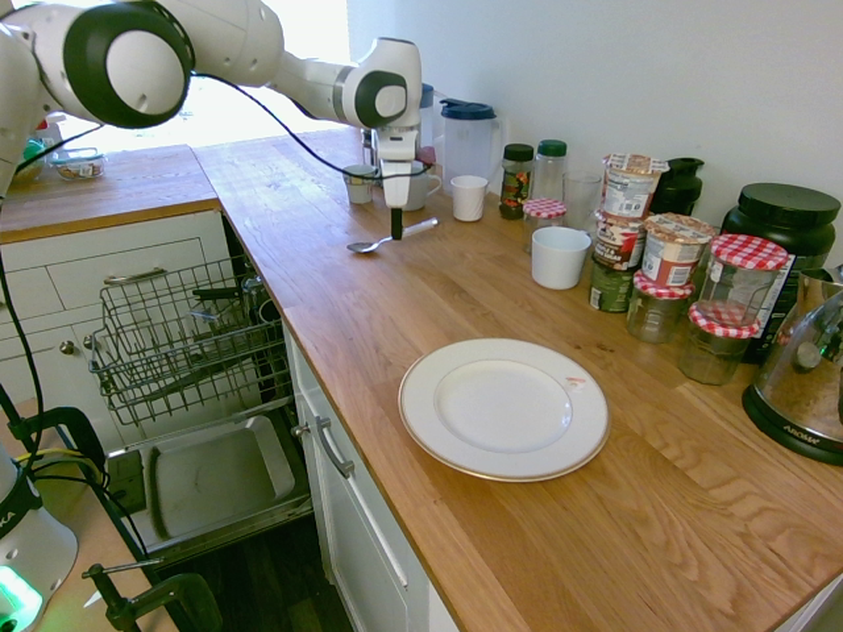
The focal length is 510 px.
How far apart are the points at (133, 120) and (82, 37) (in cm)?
7.2
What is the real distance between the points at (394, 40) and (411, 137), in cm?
14.8
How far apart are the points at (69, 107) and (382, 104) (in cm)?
42.6
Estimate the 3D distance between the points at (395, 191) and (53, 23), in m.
0.509
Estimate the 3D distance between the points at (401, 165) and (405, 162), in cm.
0.9
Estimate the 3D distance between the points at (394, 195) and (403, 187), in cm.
2.1
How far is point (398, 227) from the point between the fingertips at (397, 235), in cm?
2.7
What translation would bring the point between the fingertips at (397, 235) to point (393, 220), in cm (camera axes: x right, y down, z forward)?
-0.6, -2.3, -3.4
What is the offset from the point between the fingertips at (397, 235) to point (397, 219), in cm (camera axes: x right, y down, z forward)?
0.2, -2.5, -3.6
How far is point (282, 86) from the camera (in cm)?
77.2
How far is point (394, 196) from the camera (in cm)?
86.8
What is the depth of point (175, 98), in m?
0.488
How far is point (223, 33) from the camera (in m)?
0.550
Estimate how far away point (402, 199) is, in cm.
87.1
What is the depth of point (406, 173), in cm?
85.3
